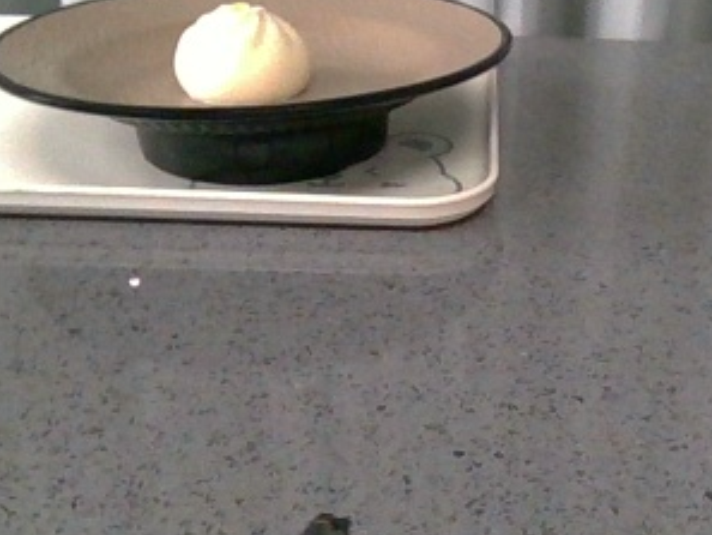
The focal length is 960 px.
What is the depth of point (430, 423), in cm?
26.7
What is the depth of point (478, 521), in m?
0.232
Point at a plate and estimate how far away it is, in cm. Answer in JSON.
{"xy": [389, 46], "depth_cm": 47.4}
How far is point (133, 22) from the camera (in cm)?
47.1
